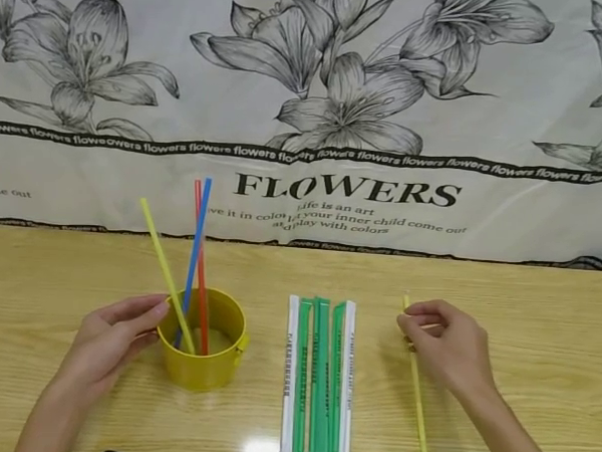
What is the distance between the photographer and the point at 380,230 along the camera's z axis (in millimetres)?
717

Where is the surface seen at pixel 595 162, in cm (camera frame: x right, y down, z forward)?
(33.7, -8.1, 61.9)

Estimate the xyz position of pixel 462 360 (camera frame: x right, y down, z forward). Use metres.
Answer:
(0.158, 0.148, 0.503)

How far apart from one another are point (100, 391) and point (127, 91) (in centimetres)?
33.8

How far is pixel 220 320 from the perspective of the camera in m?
0.603

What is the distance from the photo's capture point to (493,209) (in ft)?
2.271

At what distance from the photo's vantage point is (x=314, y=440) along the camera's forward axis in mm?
546

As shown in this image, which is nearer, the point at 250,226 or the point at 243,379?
the point at 243,379

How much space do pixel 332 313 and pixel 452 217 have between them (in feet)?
0.720

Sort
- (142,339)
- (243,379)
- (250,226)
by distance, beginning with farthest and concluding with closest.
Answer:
(250,226) > (243,379) > (142,339)

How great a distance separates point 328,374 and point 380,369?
6.8 centimetres

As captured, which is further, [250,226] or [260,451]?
[250,226]

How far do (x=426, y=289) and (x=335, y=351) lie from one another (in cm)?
17.8

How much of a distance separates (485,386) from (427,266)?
0.277 m

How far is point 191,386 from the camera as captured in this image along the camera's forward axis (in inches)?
22.35

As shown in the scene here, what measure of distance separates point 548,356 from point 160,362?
1.674 ft

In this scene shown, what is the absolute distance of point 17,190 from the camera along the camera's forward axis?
62.0cm

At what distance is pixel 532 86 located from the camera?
533mm

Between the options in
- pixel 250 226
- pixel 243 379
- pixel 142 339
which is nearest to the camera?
pixel 142 339

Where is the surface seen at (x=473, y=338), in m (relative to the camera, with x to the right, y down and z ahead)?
(0.172, 0.127, 0.519)

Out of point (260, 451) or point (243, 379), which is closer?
point (260, 451)

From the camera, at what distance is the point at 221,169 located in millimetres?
609

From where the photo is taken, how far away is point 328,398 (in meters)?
0.580
